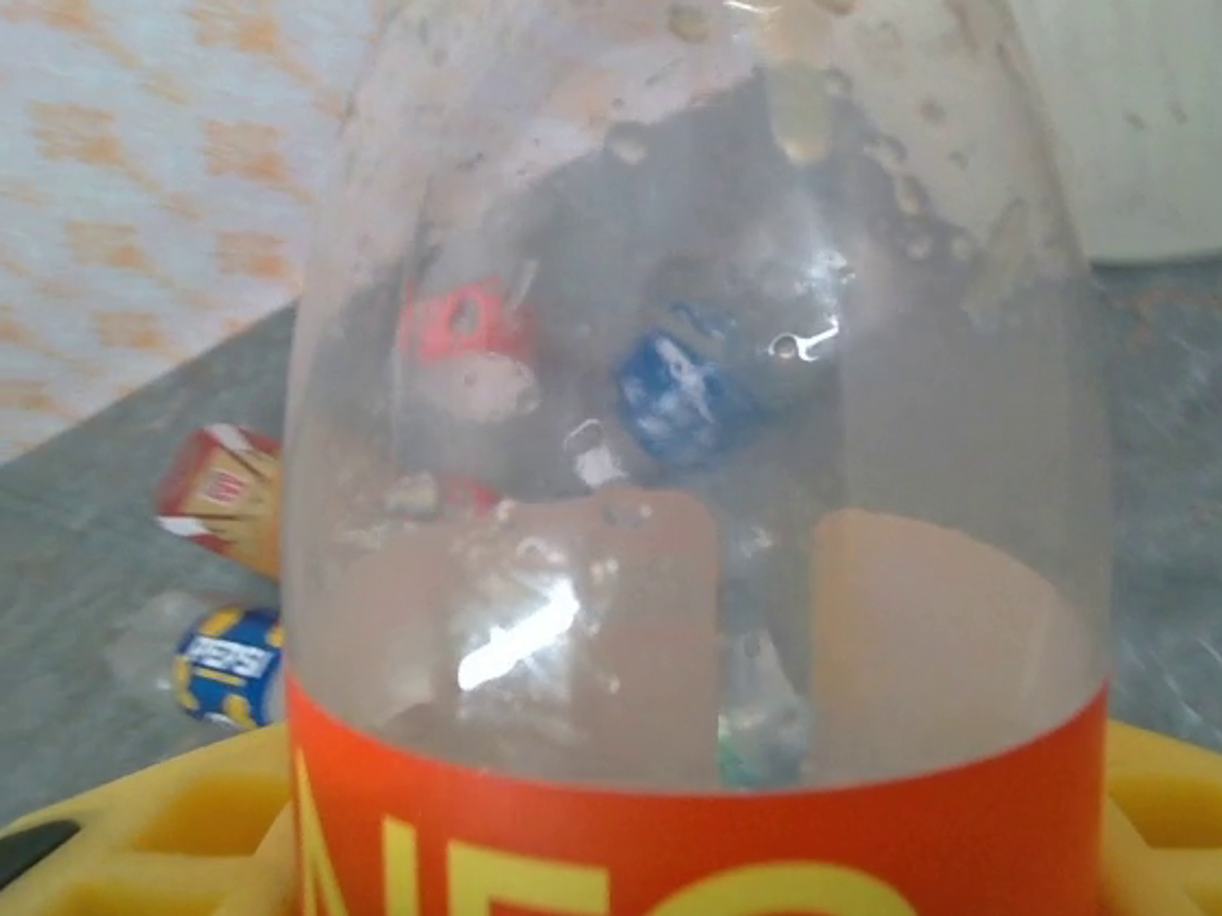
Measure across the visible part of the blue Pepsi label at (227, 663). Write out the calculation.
Physical size: about 5.5 cm
Endpoints: (222, 722), (232, 605)
Apparent size = sqrt((232 - 222)^2 + (722 - 605)^2) = 117 px
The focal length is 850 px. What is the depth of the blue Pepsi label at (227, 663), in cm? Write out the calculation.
Depth = focal length * physical size / apparent size = 850 * 5.5 / 117 = 40.0 cm
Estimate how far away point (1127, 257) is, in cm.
31.3
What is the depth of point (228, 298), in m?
0.638
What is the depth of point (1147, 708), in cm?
25.1
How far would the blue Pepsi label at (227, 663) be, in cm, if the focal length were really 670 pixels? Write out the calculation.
Depth = focal length * physical size / apparent size = 670 * 5.5 / 117 = 31.5 cm
